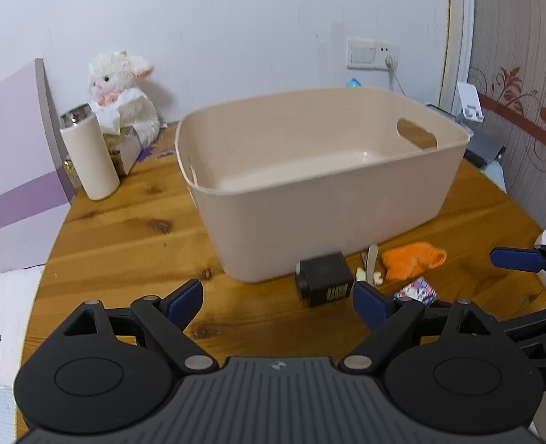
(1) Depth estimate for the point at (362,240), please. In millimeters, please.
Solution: 247 millimeters.
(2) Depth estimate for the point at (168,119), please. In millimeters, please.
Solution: 608 millimeters.
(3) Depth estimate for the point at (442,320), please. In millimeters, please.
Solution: 80 millimeters.
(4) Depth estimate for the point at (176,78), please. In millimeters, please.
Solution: 547 millimeters.
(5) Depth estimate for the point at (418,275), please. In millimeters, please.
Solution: 243 millimeters.
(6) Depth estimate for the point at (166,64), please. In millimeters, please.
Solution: 516 millimeters.
